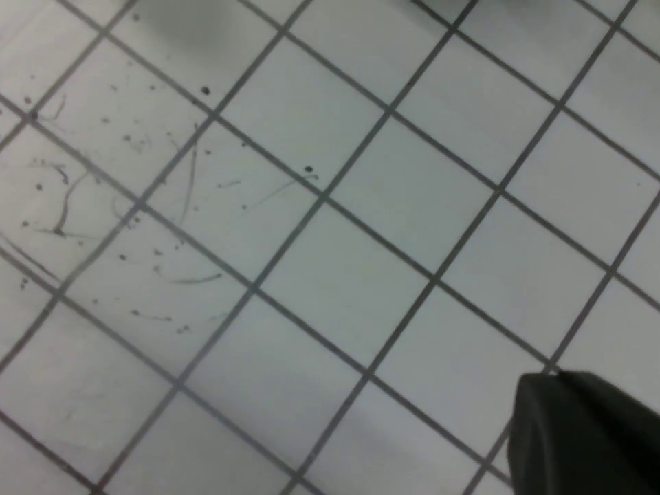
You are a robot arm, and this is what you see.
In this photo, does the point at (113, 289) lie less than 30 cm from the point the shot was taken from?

yes

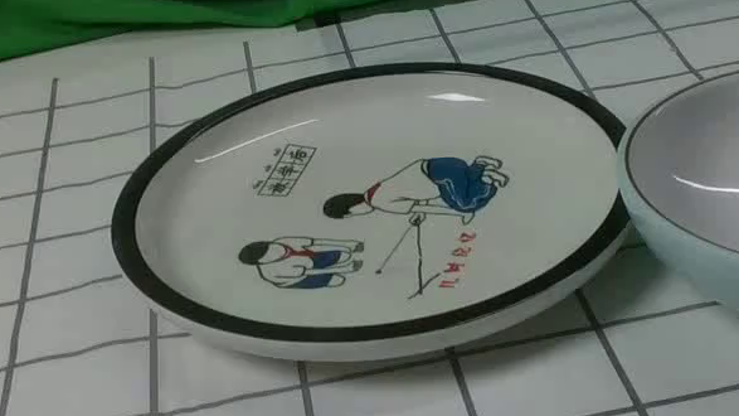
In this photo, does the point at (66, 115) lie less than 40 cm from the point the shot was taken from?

no

